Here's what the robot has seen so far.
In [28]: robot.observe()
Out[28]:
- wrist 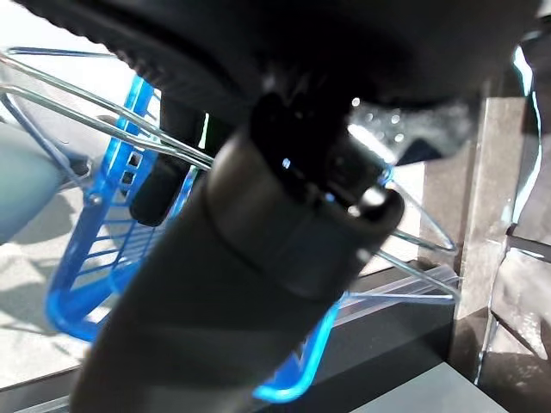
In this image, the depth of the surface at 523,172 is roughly 69.3 cm.
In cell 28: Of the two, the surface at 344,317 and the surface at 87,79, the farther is the surface at 344,317.
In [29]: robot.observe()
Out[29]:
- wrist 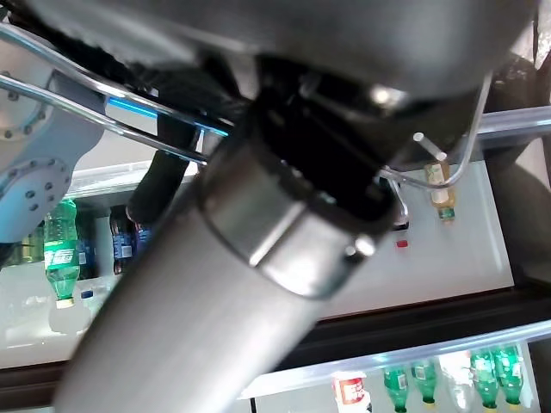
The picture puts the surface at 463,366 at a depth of 55.4 cm.
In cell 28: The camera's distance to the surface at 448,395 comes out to 69.5 cm.
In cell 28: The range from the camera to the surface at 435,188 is 74.0 cm.
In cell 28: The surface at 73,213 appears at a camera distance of 46.1 cm.
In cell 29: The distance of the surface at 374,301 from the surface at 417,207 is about 31.1 cm.
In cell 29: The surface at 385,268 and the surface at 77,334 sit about 93.2 cm from each other.
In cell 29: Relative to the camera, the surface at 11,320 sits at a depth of 76.0 cm.
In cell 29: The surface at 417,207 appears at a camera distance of 77.9 cm.
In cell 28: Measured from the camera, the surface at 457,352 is 80.1 cm away.
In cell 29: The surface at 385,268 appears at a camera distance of 76.4 cm.
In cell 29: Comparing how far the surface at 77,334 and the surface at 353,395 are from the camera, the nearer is the surface at 353,395.
